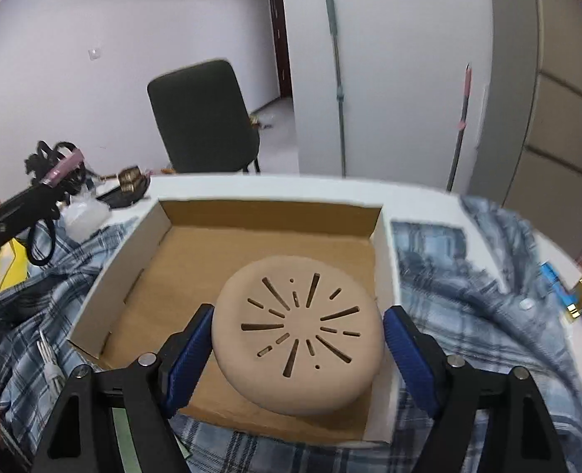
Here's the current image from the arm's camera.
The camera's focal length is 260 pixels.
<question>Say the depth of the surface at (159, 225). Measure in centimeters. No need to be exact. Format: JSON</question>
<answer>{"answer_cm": 26}</answer>
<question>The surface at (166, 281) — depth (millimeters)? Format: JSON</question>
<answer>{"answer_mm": 227}</answer>
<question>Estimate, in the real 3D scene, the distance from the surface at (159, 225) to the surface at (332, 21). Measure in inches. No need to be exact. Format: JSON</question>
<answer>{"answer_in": 45}</answer>
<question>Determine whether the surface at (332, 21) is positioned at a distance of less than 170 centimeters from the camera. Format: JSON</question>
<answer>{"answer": true}</answer>
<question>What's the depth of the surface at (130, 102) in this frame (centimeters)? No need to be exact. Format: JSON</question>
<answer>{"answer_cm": 145}</answer>
